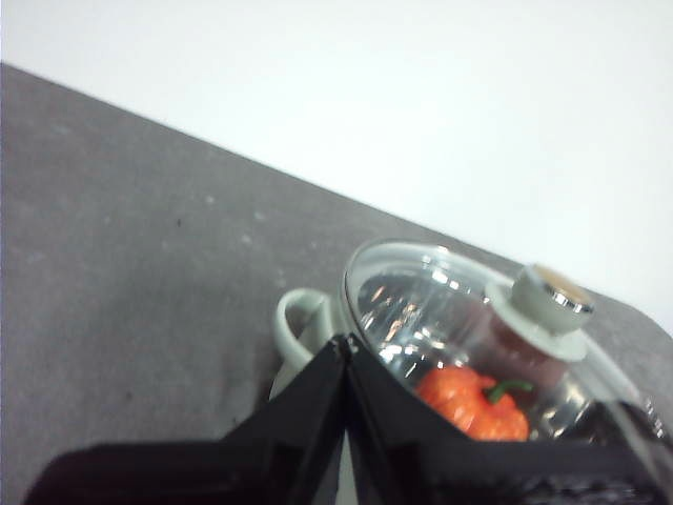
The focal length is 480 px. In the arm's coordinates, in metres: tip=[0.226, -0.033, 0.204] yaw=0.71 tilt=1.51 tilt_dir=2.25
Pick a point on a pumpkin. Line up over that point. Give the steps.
Pumpkin: at (468, 400)
Where the gripper would land: below the image
Gap right in the image ≈ 0.134 m
Gap up in the image ≈ 0.148 m
Image right, in the arm's axes = (cos(yaw), sin(yaw)) = (cos(0.71), sin(0.71)) = (0.758, 0.652)
Image up, in the arm's axes = (-sin(yaw), cos(yaw)) = (-0.652, 0.758)
Move = gap right · image right + gap up · image up = 0.134 · (0.758, 0.652) + 0.148 · (-0.652, 0.758) = (0.005, 0.200) m
Target = tip + move = (0.226, -0.033) + (0.005, 0.200) = (0.231, 0.167) m
Distance to move = √(0.005² + 0.200²) = 0.200 m
Lined up to begin with (within 0.02 m)? 0.200 ≥ 0.02, so no
